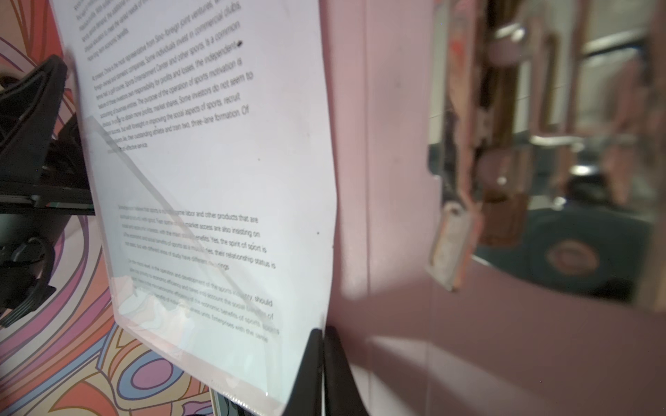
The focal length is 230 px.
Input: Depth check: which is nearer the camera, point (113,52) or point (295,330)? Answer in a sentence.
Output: That would be point (295,330).
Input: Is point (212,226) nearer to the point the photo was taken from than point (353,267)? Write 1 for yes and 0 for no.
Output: 0
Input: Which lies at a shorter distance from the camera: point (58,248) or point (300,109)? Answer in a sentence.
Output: Point (300,109) is closer to the camera.
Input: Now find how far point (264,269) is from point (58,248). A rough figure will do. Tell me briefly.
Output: Close to 22 inches.
